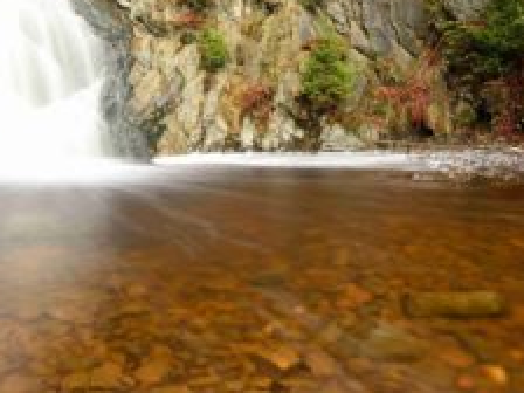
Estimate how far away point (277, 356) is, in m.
2.588
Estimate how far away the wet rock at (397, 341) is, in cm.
264.9
